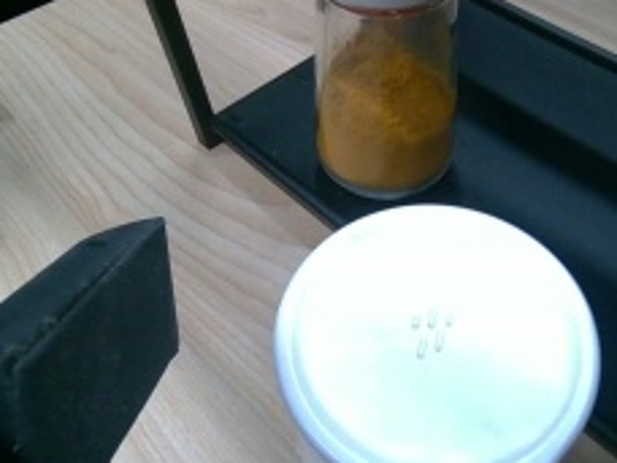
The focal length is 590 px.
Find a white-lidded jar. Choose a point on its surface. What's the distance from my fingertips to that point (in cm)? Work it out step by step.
Where the fingertips would meet: pixel (429, 231), depth ≈ 11.2 cm
White-lidded jar: pixel (437, 339), depth ≈ 10.5 cm
Ahead = object depth - fingertip depth = 10.5 - 11.2 = -0.7 cm
Right of the fingertips ≈ 0.1 cm
Down from the fingertips ≈ 1.9 cm
Straight-line distance = √(ahead² + right² + down²) = √((-0.7)² + 0.1² + 1.9²) = 2.0 cm
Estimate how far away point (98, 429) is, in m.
0.069
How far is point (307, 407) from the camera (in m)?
0.098
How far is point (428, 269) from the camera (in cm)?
11.5
